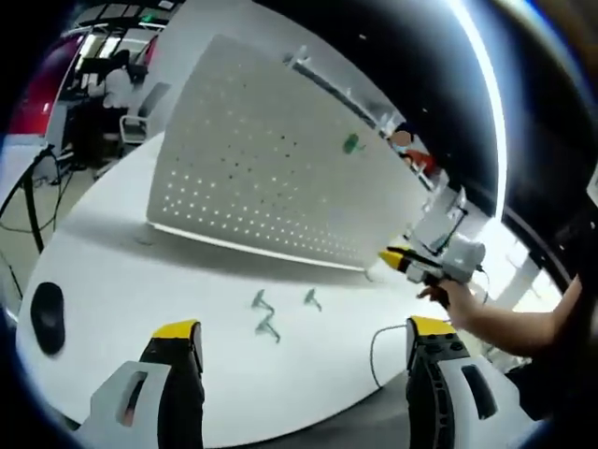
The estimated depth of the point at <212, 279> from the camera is thirty-two centimetres.
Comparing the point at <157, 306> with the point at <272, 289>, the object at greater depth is the point at <272, 289>.
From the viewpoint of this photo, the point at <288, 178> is thirty-seven centimetres away.
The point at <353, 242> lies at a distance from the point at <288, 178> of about thirty centimetres.
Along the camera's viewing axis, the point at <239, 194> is thirty-six centimetres out.
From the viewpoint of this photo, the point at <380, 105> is two hundred sixty-one centimetres away.
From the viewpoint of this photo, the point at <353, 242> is fifty-seven centimetres away.
